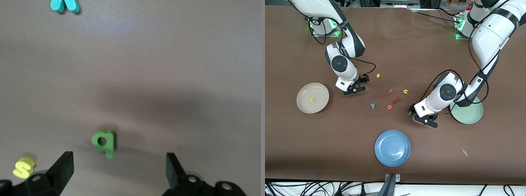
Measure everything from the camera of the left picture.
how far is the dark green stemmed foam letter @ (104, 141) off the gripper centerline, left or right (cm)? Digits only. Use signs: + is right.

-2.0

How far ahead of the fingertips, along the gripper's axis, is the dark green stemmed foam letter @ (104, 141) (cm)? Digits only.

1.9

